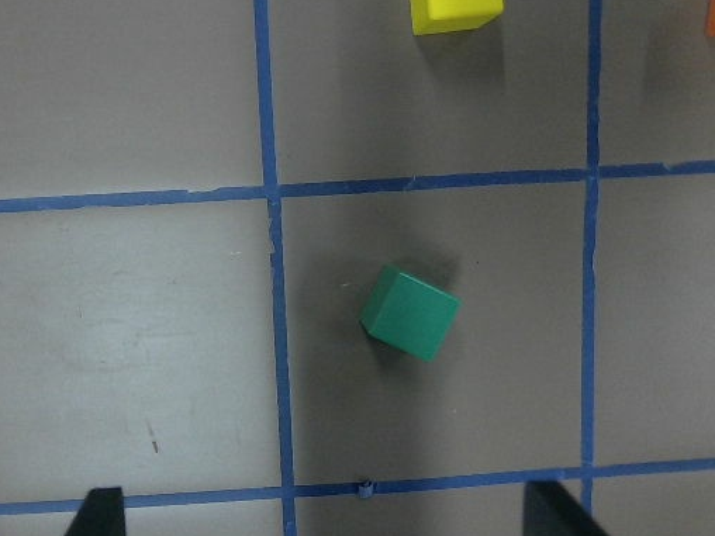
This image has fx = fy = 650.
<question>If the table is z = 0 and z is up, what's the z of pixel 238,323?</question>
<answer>Pixel 238,323 is 0 millimetres above the table.</answer>
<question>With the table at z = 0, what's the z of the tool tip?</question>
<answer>The tool tip's height over the table is 342 millimetres.</answer>
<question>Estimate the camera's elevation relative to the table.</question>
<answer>The camera is 492 millimetres above the table.</answer>
